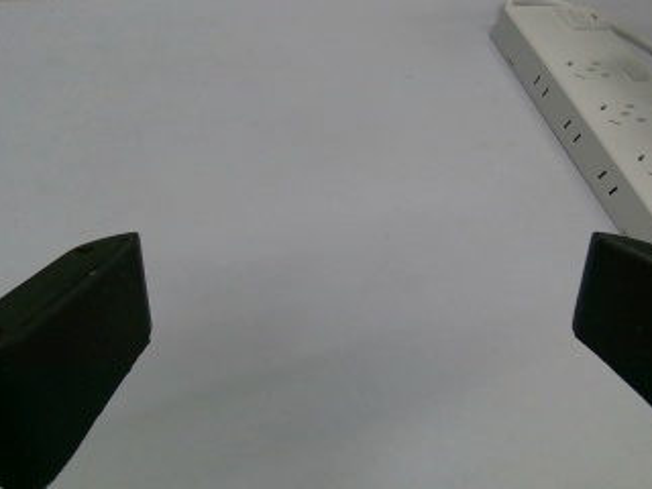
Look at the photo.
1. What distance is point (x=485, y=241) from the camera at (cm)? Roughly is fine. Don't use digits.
Twenty-five centimetres
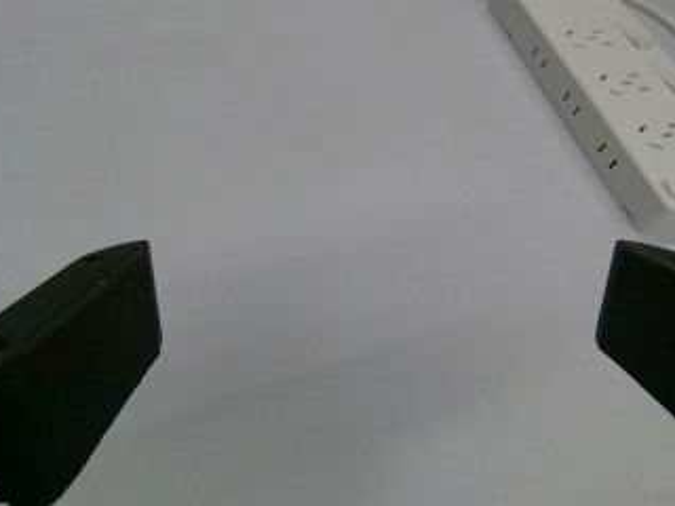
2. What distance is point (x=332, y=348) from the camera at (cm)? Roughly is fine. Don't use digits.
Twenty centimetres
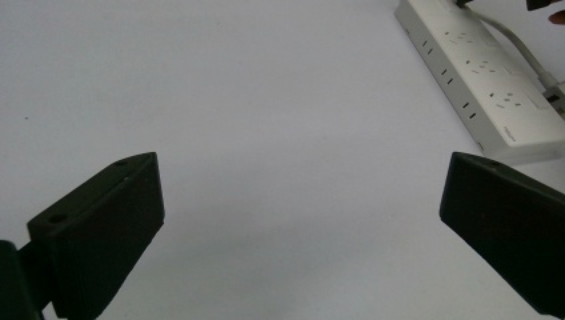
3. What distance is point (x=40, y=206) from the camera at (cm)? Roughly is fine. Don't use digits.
Seventeen centimetres
